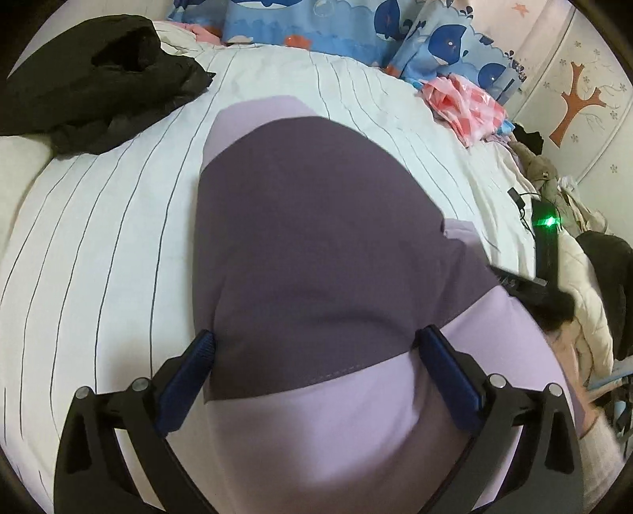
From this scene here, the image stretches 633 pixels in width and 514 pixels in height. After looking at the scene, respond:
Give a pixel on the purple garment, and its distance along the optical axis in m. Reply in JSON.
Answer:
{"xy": [317, 237], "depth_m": 0.115}

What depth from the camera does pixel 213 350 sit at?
3.81 inches

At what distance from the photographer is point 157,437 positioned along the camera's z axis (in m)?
0.039

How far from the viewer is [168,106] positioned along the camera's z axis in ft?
0.970

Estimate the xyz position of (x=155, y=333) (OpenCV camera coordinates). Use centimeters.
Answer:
(-12.3, 5.3, 15.1)

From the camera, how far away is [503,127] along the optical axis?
0.630 metres

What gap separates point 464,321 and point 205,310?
5.39 inches

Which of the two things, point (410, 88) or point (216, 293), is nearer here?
point (216, 293)

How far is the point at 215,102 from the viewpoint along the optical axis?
1.140ft

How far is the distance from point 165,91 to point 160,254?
0.994 feet

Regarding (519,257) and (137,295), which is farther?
(519,257)

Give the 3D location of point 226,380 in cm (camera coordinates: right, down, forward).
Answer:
(-4.0, 5.1, 9.4)

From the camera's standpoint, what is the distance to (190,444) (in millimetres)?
118

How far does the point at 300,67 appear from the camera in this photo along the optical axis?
1.622ft

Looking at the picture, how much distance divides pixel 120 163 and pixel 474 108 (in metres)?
1.023

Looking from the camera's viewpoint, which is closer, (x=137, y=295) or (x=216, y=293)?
(x=216, y=293)

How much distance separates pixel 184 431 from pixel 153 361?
0.056 meters

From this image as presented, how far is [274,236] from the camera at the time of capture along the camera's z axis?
115 mm
